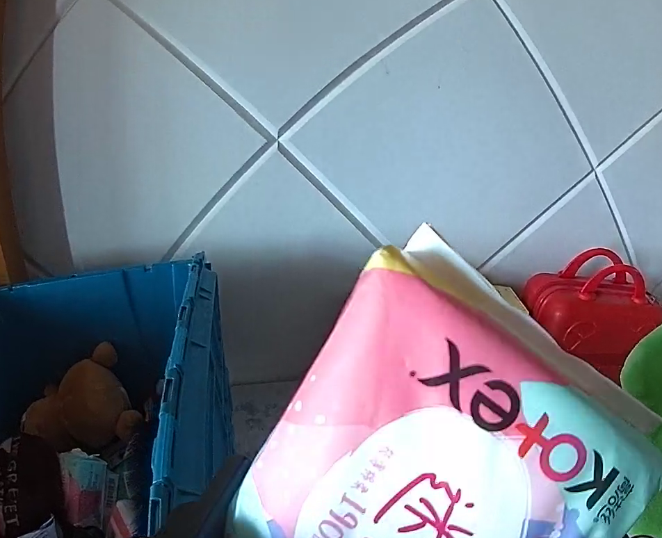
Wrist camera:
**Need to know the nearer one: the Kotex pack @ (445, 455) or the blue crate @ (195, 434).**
the Kotex pack

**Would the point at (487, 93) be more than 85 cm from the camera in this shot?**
no

